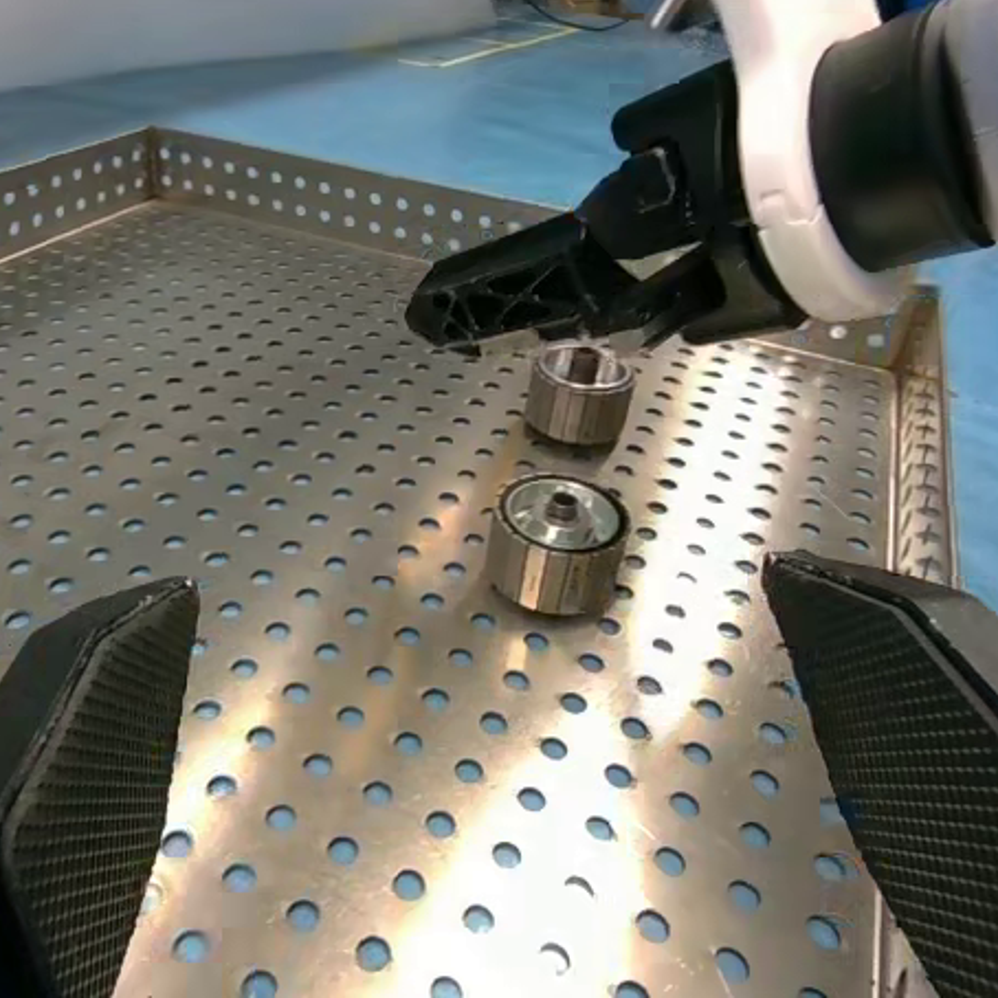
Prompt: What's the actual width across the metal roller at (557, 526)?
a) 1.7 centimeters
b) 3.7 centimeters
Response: b) 3.7 centimeters

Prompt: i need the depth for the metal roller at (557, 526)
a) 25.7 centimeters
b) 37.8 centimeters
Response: a) 25.7 centimeters

